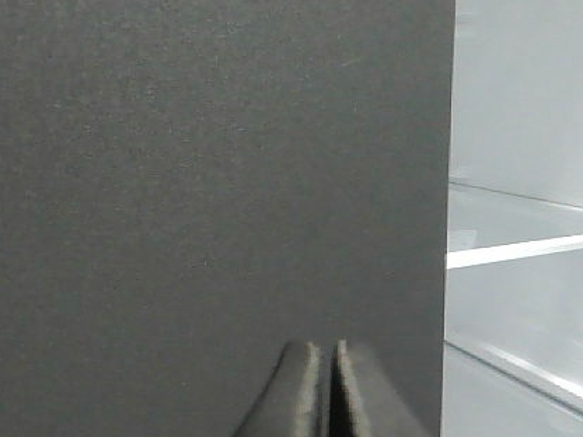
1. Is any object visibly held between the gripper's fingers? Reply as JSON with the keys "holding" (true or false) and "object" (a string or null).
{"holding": false, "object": null}
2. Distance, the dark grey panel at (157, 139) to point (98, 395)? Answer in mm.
about 116 mm
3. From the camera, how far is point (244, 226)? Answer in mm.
about 331 mm
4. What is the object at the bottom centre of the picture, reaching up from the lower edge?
It is the robot's gripper, with its two dark fingers close together.
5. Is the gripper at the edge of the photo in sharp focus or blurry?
The gripper looks blurry.
